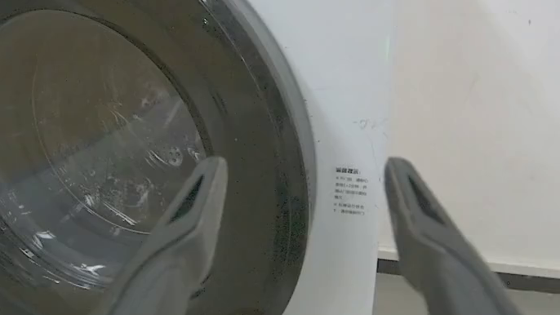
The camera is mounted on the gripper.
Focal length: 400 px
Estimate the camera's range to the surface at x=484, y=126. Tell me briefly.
Roughly 805 mm from the viewpoint.
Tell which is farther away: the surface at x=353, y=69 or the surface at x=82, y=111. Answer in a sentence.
The surface at x=82, y=111 is the farther one.
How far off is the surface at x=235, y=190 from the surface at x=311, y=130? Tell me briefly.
Around 84 mm.
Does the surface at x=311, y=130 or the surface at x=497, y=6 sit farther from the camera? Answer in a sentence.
The surface at x=497, y=6, it's more distant.
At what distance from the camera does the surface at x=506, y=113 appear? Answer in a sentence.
It's roughly 787 mm from the lens.
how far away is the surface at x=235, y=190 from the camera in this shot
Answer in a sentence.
The depth is 353 mm.
